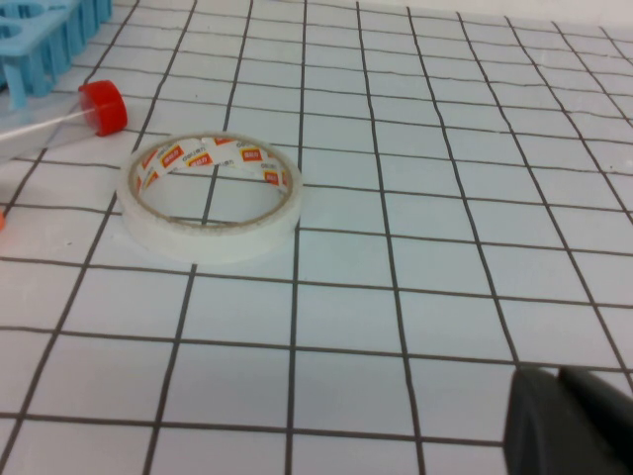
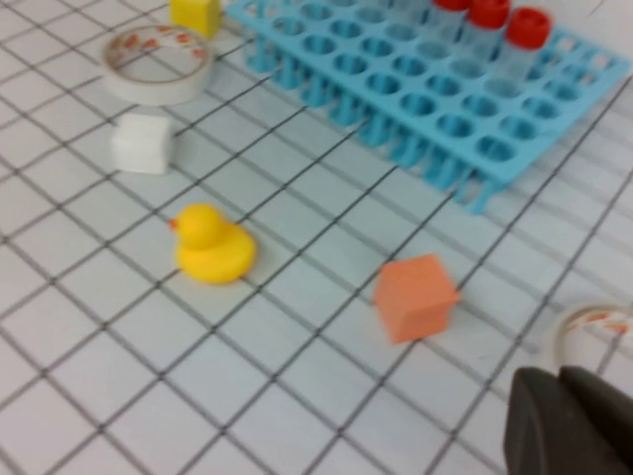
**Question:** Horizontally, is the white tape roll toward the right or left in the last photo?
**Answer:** left

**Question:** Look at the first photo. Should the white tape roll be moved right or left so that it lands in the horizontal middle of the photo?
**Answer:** right

